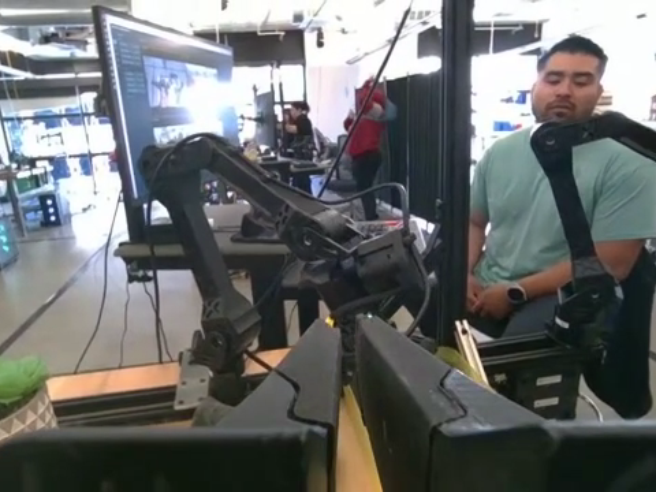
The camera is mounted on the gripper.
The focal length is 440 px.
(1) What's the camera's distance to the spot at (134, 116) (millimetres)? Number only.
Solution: 978
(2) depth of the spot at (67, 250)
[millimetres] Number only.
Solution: 4610
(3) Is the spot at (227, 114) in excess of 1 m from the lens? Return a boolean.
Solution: True
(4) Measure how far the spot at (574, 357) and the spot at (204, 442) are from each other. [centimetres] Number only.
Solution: 87.8
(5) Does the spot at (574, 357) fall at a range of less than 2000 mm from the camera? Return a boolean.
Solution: True
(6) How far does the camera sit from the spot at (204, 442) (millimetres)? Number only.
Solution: 33
